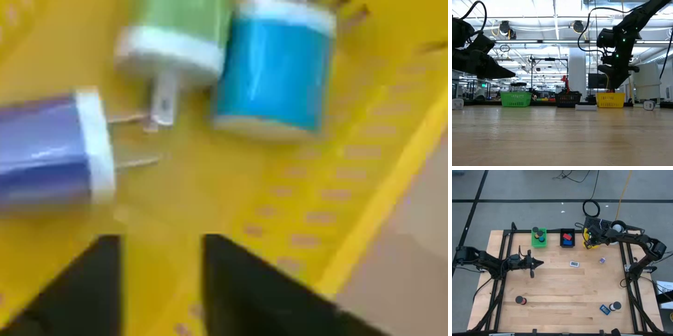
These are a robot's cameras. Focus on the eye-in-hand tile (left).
nearer item, point x=307, y=205 vs point x=413, y=303 = Point x=307, y=205
lens-to-point x=4, y=253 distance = 17.0 cm
viewer distance to point x=432, y=290 = 21.2 cm
